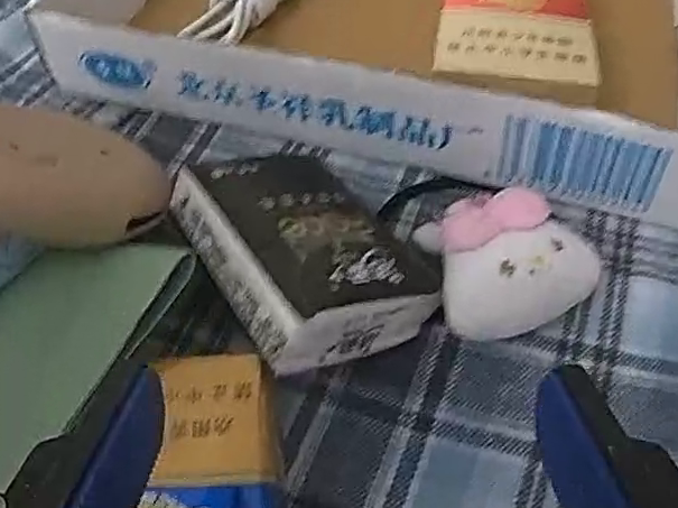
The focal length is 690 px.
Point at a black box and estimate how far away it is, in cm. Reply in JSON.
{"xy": [313, 255], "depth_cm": 16.5}
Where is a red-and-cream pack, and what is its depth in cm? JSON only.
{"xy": [514, 19], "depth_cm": 23.4}
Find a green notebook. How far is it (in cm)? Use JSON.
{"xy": [21, 378], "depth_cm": 16.0}
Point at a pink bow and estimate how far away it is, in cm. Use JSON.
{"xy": [499, 214], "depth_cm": 17.7}
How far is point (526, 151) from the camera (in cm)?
19.6
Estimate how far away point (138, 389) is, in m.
0.100
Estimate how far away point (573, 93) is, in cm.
21.4
